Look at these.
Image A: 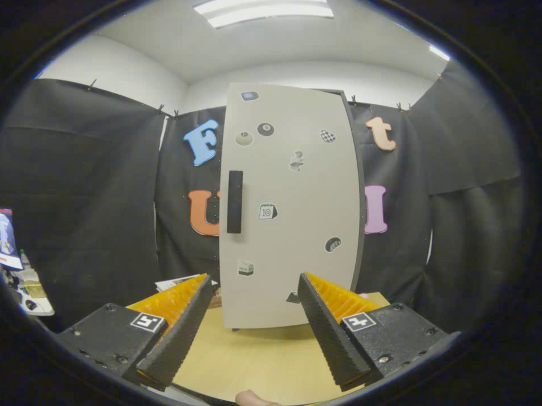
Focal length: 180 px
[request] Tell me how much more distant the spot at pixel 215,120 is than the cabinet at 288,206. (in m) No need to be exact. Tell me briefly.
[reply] Something like 0.74 m.
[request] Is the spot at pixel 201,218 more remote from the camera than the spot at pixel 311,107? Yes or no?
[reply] Yes
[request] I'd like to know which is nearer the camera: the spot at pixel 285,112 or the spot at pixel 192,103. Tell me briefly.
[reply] the spot at pixel 285,112
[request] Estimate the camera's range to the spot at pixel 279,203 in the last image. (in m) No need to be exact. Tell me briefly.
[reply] I'd say 0.36 m.
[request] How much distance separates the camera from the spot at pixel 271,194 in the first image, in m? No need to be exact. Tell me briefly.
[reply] The depth is 0.36 m.
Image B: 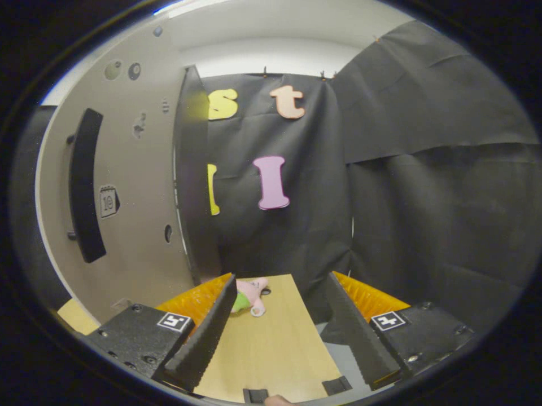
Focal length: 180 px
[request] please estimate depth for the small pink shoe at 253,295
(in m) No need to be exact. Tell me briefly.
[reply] The small pink shoe at 253,295 sits about 0.62 m away.
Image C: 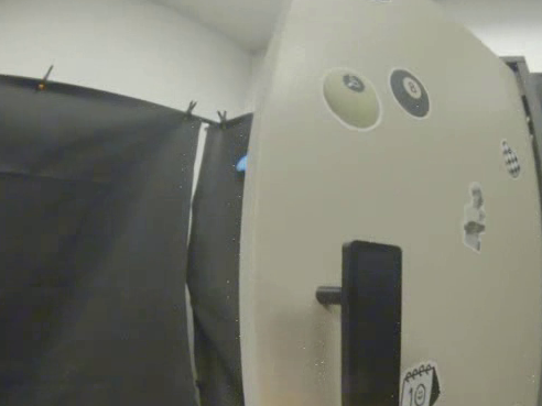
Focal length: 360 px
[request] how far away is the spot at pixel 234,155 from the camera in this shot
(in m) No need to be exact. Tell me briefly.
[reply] The spot at pixel 234,155 sits about 1.41 m away.
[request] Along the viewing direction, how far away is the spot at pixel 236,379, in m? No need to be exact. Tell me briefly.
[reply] Close to 1.08 m.
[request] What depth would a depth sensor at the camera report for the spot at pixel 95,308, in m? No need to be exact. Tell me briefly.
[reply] It's roughly 1.06 m from the lens.
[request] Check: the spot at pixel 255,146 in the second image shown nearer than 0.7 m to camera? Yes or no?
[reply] No
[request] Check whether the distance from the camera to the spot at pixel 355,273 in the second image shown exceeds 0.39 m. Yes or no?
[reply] Yes
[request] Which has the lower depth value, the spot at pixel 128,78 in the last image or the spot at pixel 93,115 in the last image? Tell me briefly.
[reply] The spot at pixel 93,115 in the last image is closest.
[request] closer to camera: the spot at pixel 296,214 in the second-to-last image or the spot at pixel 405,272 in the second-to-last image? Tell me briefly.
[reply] Going with the spot at pixel 405,272 in the second-to-last image.
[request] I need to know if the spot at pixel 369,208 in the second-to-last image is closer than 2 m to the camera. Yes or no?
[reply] Yes
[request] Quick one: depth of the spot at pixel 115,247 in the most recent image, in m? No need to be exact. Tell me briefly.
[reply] I'd say 1.18 m.
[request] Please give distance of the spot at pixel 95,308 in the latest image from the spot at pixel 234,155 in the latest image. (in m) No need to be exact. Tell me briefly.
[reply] Around 0.82 m, point to point.
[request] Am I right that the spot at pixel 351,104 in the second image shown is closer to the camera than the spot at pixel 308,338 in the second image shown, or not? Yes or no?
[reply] No
